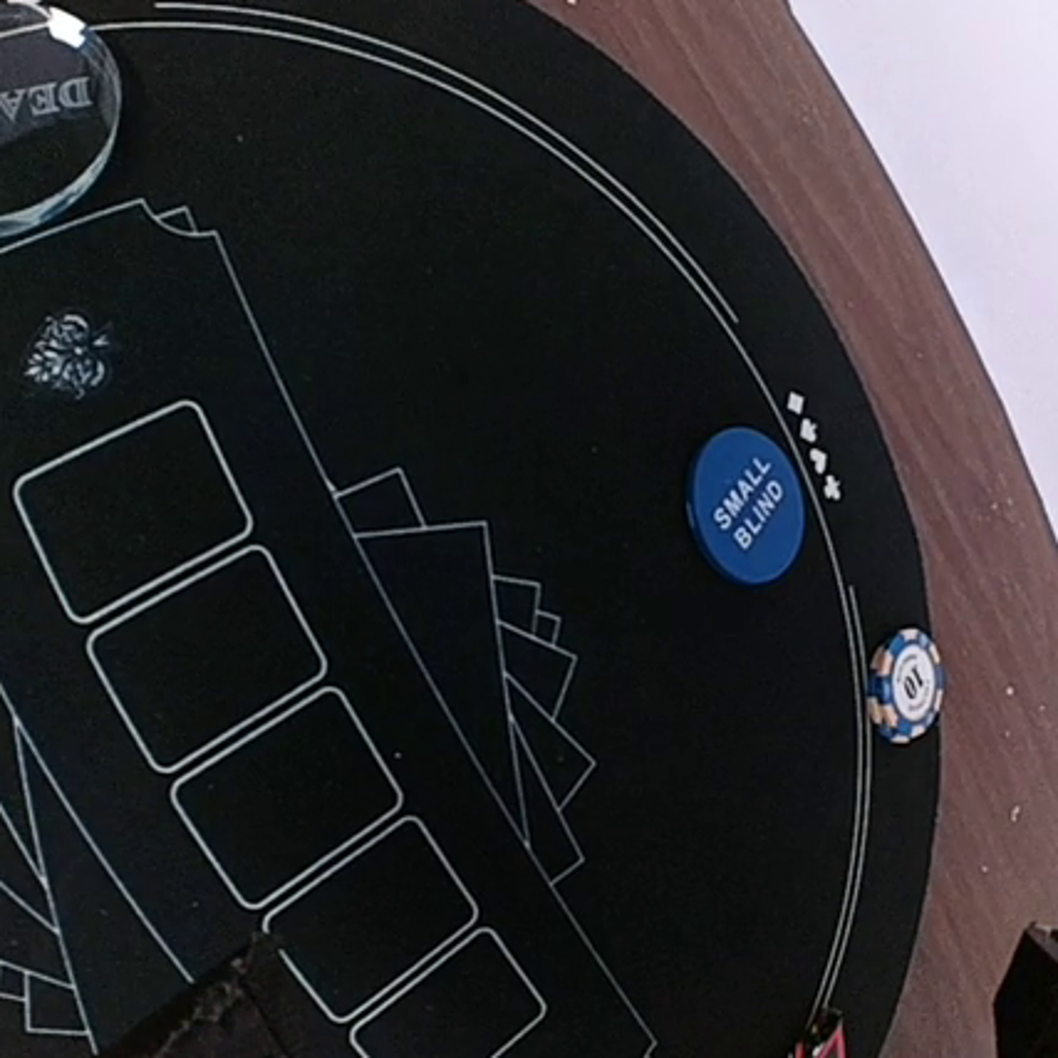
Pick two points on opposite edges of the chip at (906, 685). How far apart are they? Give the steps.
Actual size ≈ 4.1 cm
Endpoints: (906, 630), (906, 742)
Size in the image = 742 - 630 = 112 px
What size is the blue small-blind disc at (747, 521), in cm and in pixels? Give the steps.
Actual size ≈ 4.8 cm
Endpoints: (747, 429), (747, 583)
Size in the image = 583 - 429 = 154 px
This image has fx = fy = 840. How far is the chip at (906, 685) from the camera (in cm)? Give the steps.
Distance from the camera = focal length * actual size / size in the image = 840 * 4.1 / 112 = 30.7 cm
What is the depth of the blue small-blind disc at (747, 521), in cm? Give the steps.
Distance from the camera = focal length * actual size / size in the image = 840 * 4.8 / 154 = 26.2 cm
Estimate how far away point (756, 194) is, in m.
0.29
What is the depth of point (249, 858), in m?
0.16
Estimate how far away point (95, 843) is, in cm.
14.0
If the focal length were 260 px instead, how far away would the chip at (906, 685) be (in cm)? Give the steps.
Distance from the camera = focal length * actual size / size in the image = 260 * 4.1 / 112 = 9.5 cm
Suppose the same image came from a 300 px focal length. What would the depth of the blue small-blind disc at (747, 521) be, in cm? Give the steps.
Distance from the camera = focal length * actual size / size in the image = 300 * 4.8 / 154 = 9.4 cm
